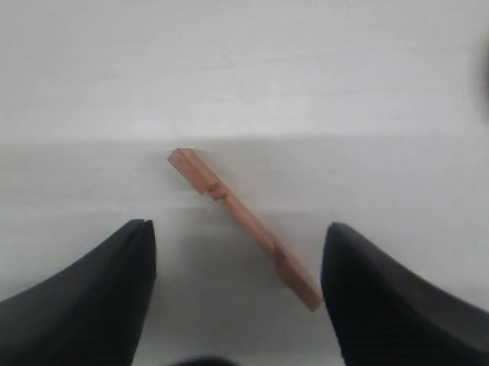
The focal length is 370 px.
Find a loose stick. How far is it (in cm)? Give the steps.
Pixel: (248, 229)
Edges: (176, 150), (322, 303)
Span in pixels = sqrt((322 - 176)^2 + (303 - 150)^2) = 211 px
Actual span ≈ 7.5 cm
Distance = focal length * actual span / span in pixels = 370 * 7.5 / 211 = 13.2 cm
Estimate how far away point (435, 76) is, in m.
0.150
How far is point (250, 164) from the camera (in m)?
0.151
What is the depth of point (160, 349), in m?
0.153
